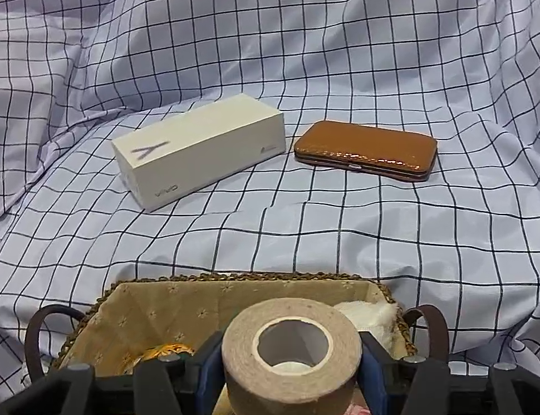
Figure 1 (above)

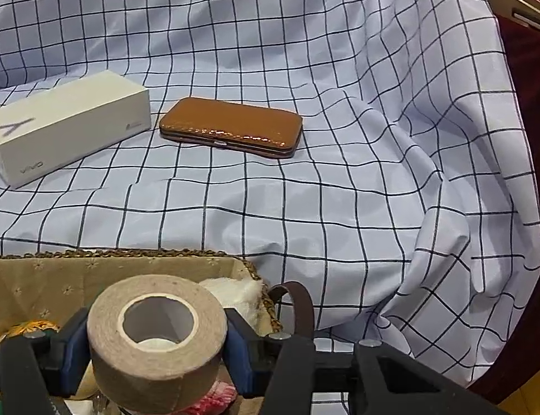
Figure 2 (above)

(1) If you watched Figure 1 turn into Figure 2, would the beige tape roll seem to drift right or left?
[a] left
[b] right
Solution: a
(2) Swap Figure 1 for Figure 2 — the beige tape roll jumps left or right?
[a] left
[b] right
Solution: a
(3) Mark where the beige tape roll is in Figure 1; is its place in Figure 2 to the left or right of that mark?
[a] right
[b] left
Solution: b
